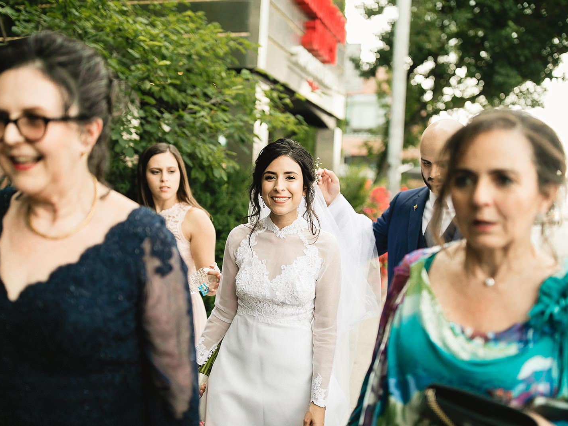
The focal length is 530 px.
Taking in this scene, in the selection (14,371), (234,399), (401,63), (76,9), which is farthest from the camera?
(401,63)

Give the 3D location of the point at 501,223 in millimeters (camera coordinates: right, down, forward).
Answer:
(603, 30, 1476)

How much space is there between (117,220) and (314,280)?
1.53 meters

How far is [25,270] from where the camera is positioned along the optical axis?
4.86 ft

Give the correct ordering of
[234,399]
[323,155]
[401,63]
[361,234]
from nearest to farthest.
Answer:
[234,399]
[361,234]
[401,63]
[323,155]

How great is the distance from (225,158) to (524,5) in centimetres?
1748

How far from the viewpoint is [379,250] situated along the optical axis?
3.91 metres

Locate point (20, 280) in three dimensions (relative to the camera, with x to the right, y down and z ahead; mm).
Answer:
(-727, 187, 1468)

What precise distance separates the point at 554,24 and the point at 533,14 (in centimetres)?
78

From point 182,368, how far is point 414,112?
846 inches

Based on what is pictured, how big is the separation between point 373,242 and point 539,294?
2.26 m

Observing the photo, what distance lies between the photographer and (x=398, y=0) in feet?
29.7

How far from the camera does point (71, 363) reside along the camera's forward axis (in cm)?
146

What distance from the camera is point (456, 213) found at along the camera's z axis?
158 centimetres

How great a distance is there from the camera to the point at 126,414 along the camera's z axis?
1.55m

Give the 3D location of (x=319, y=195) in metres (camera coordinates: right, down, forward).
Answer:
(0.23, -0.12, 3.49)

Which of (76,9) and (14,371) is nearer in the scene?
(14,371)

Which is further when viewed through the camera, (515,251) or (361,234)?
(361,234)

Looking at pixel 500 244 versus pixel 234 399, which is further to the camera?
pixel 234 399

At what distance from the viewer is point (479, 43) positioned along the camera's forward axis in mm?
19393

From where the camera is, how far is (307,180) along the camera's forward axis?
320cm

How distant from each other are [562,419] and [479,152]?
738 mm

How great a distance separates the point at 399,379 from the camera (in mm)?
1603
